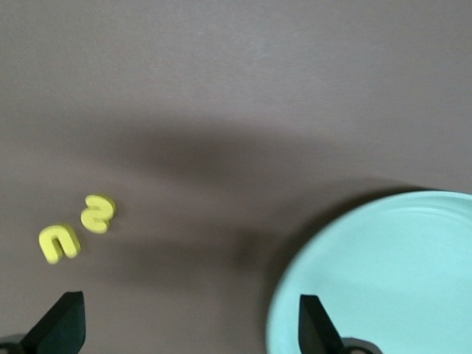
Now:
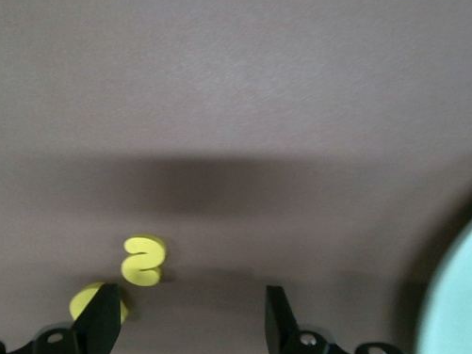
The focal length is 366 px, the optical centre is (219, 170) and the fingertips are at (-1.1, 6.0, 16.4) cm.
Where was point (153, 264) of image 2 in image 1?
[105, 218]
